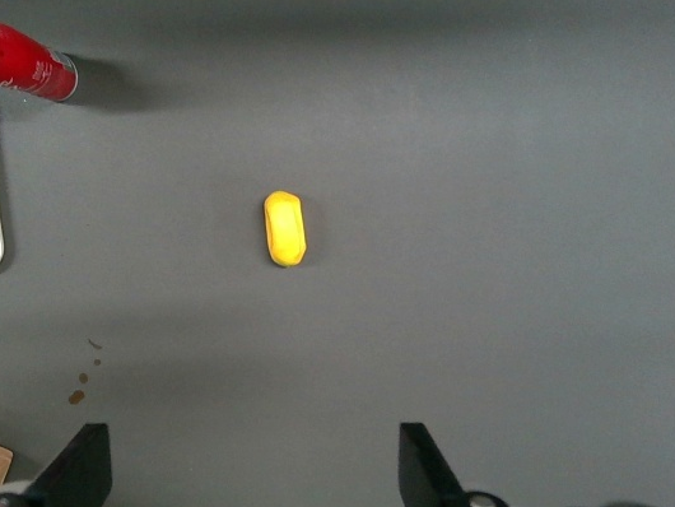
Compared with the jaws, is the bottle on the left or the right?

My answer: left.

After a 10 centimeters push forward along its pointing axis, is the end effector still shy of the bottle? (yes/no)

Yes.

